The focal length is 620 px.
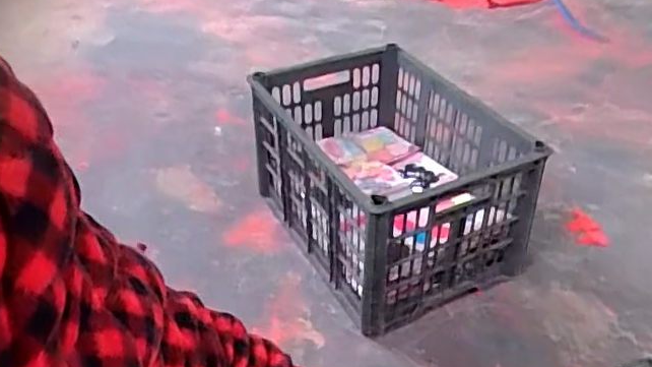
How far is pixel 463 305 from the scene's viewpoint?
107.7cm

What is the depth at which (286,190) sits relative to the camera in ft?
4.096

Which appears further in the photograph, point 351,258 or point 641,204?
point 641,204

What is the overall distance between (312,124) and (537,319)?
2.051ft

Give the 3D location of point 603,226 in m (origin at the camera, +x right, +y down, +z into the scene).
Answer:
(0.569, 0.087, 1.246)

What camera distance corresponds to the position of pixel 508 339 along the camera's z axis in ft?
3.350

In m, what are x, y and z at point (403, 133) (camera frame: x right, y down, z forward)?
(0.173, -0.110, 1.364)

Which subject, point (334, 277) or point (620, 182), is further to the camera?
point (620, 182)

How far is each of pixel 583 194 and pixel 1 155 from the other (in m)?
1.318

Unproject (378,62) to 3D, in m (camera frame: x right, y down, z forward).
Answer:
(0.111, -0.253, 1.295)

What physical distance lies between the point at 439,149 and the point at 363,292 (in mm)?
369

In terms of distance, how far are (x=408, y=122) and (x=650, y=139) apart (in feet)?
2.092

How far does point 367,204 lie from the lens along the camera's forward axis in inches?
34.54

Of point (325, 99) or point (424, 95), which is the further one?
point (325, 99)

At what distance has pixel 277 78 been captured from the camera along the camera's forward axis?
1260 millimetres

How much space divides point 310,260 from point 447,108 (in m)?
0.391

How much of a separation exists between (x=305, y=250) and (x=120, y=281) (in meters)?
0.959

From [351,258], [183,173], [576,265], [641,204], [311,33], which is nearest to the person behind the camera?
[351,258]

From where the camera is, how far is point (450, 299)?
1.078 m

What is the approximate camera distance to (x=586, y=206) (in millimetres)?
1267

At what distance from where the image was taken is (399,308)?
104.5 centimetres

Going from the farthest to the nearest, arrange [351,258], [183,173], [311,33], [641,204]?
[311,33] > [183,173] > [641,204] > [351,258]

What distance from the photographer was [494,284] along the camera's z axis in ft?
3.637
